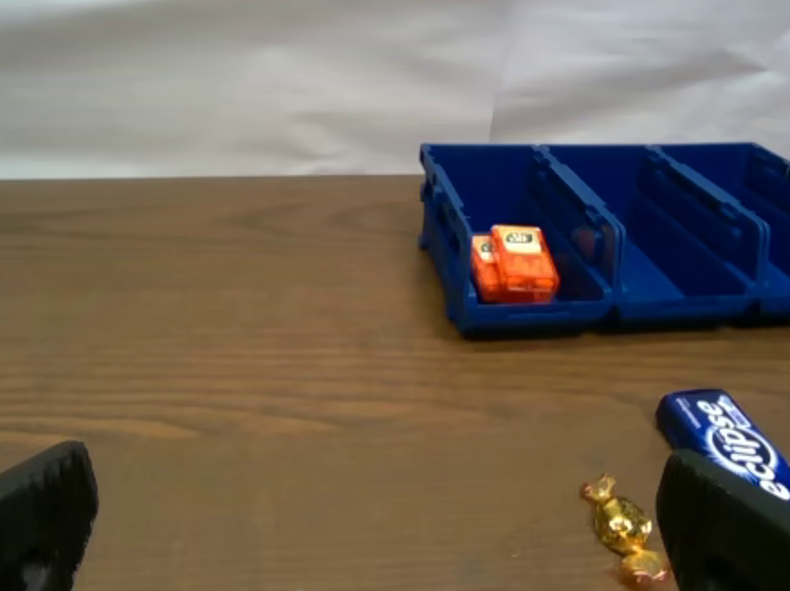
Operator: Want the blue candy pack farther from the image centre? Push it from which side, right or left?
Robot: left
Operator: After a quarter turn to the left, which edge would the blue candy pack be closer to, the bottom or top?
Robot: top
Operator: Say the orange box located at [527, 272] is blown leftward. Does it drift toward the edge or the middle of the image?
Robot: the middle
